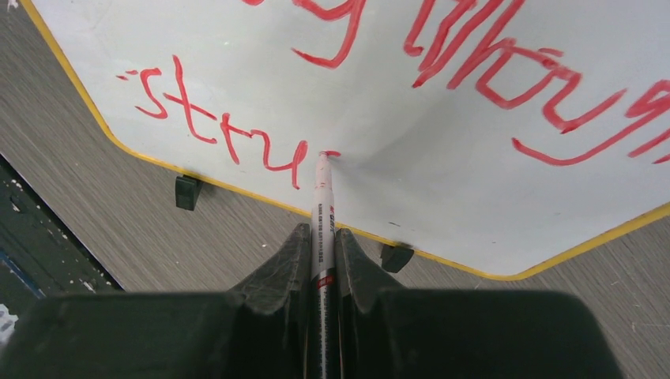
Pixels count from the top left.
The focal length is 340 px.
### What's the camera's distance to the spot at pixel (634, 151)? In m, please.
0.123 metres

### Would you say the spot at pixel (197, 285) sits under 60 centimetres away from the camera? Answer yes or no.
Yes

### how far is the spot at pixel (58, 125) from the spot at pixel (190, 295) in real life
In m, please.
0.324 metres

